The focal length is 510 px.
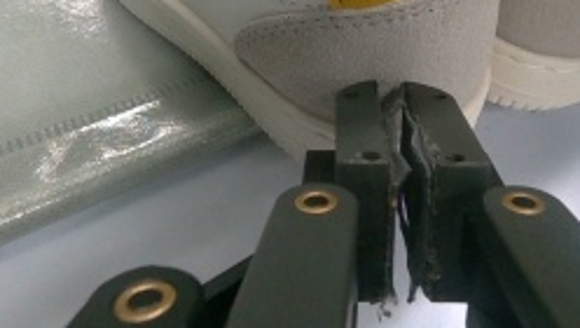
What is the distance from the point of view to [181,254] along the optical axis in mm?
136

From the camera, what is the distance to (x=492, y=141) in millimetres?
161

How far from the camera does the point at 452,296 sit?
8.4 centimetres

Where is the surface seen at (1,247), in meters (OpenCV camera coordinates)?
(-0.069, 0.020, 0.133)

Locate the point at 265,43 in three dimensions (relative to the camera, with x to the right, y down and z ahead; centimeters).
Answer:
(-0.5, -2.5, 10.6)

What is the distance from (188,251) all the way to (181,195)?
1.6 cm

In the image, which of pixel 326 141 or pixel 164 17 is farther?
pixel 164 17

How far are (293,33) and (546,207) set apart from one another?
0.057 meters

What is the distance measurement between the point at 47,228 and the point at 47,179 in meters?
0.012

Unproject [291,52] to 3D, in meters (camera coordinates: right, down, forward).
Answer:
(0.001, -0.023, 0.103)

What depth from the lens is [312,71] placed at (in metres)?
0.103

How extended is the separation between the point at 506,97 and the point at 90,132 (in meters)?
0.118

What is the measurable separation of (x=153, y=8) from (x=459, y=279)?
0.114 metres

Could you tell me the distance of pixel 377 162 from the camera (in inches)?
3.09

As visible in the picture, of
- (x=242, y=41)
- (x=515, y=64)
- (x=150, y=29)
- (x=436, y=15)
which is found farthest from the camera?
(x=150, y=29)

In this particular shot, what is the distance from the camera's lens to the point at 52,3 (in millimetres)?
169

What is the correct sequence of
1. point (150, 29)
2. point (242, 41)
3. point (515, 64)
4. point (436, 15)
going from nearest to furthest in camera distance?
point (436, 15)
point (242, 41)
point (515, 64)
point (150, 29)

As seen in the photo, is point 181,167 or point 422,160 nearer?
point 422,160

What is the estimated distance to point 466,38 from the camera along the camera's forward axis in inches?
3.73

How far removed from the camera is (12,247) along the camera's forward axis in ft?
0.439

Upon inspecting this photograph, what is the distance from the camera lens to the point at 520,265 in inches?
2.35

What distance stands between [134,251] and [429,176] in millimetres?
85

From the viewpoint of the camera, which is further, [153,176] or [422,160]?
[153,176]
